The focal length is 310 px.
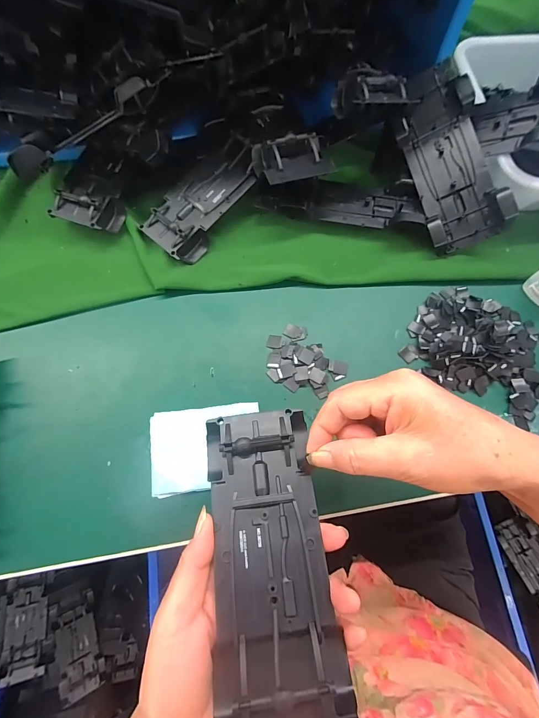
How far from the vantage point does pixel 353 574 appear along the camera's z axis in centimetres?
34.9

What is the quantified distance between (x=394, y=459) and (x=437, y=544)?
1.066 ft

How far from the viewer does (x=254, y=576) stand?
190 mm

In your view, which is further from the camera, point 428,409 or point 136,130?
point 136,130

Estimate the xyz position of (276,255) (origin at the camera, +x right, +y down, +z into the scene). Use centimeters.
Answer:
(0.8, -12.0, 36.0)

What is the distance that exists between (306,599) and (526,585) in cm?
74.7

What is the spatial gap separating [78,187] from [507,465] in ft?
1.492

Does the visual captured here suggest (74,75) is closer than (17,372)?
No

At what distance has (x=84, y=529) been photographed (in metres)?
0.270

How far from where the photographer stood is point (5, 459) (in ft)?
0.930

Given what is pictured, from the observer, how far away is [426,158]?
35.0 centimetres

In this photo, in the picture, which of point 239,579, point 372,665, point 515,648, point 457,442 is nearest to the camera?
point 457,442

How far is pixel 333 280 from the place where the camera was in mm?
347

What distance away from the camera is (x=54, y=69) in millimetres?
350

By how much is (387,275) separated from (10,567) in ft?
1.465

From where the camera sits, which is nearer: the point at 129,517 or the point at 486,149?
the point at 129,517

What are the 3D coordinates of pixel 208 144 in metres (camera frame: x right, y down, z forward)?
(-0.078, -0.275, 0.400)

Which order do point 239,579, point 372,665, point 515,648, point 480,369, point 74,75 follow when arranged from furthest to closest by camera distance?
point 515,648
point 74,75
point 480,369
point 372,665
point 239,579

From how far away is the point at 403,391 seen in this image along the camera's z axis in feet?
0.579

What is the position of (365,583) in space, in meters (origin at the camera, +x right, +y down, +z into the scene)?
(0.104, 0.242, 0.340)

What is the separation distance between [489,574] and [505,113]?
79.9cm

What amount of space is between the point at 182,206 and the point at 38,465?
0.964ft

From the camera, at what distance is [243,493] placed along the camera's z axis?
211 mm
